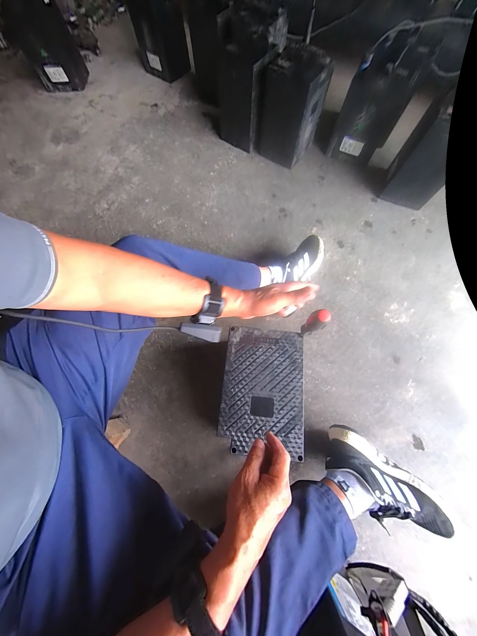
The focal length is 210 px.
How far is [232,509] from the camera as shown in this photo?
0.886ft

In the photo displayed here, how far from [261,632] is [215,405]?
368 millimetres

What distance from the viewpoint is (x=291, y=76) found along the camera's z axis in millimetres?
674

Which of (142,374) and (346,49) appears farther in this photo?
(346,49)

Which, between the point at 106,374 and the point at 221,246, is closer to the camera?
the point at 106,374

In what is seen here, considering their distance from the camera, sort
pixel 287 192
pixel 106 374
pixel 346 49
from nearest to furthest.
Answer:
pixel 106 374
pixel 287 192
pixel 346 49

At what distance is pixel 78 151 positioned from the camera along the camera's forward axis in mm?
922

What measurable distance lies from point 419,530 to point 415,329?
504 millimetres

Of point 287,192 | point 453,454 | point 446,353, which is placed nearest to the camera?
point 453,454

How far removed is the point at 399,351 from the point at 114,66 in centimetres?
183.5

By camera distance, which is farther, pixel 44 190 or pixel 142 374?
pixel 44 190

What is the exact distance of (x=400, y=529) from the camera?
499 mm

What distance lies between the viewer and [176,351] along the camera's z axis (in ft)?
2.105

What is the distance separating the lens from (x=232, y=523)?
260 mm

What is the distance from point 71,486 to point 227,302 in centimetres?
35.7

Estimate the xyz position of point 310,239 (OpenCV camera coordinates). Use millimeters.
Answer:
(228, -249, 663)

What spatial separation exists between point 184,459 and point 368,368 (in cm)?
56.7

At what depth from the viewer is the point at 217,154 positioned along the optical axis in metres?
0.899

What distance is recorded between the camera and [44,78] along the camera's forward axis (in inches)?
38.02

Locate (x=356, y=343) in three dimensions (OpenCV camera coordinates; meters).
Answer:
(0.357, 0.079, 0.639)

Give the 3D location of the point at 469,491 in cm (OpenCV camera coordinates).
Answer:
(56.7, 42.6, 51.7)

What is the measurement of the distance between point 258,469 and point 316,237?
0.619 meters

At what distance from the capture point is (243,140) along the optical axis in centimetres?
86.8
